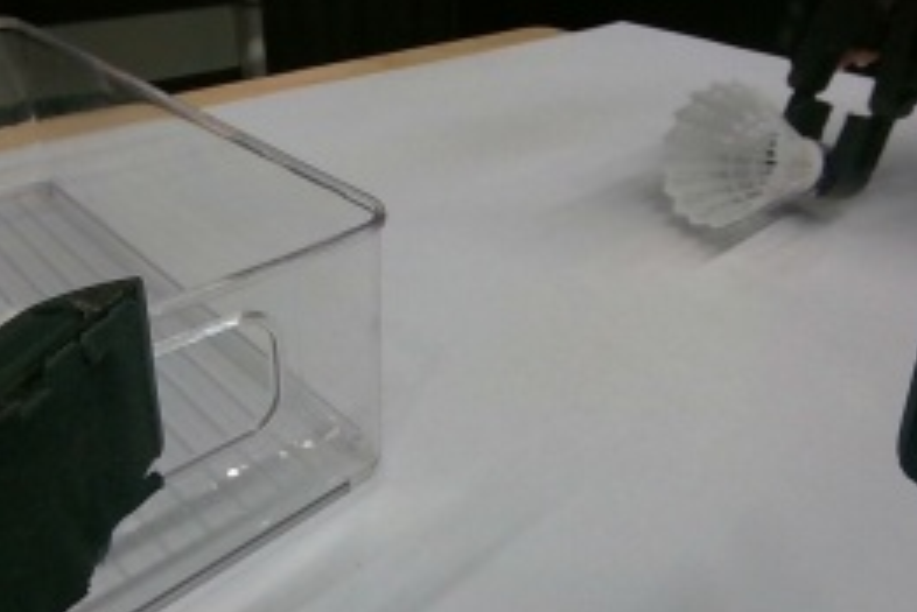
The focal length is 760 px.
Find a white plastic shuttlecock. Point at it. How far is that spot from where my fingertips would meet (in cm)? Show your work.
Where the fingertips would meet: pixel (523, 334), depth ≈ 11.4 cm
White plastic shuttlecock: pixel (743, 166), depth ≈ 35.8 cm
Forward = object depth - fingertip depth = 35.8 - 11.4 = 24.4 cm
Right of the fingertips ≈ 12.5 cm
Down from the fingertips ≈ -6.3 cm
Straight-line distance = √(forward² + right² + down²) = √(24.4² + 12.5² + (-6.3)²) = 28.1 cm
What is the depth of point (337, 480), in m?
0.198
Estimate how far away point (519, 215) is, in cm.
35.6
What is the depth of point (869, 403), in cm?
24.7
